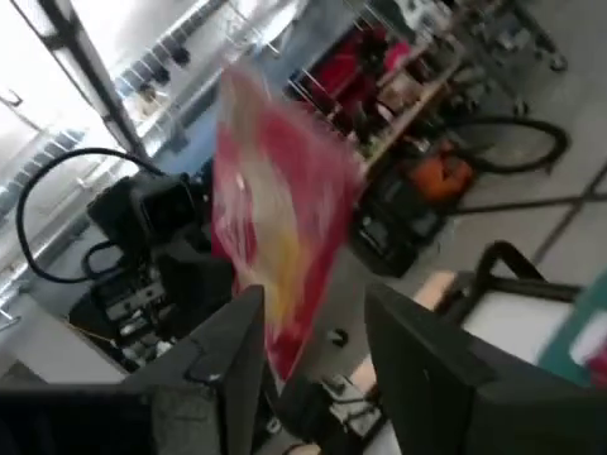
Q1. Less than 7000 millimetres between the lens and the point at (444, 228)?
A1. yes

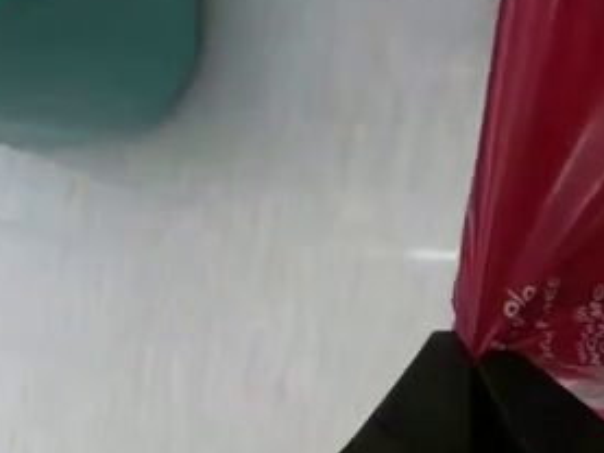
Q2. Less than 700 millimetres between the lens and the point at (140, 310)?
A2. yes

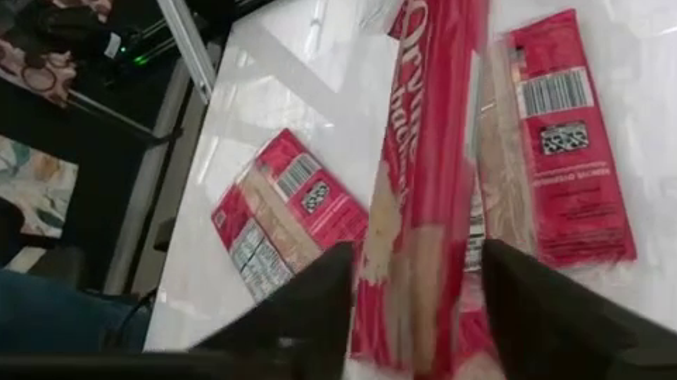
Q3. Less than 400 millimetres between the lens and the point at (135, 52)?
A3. no

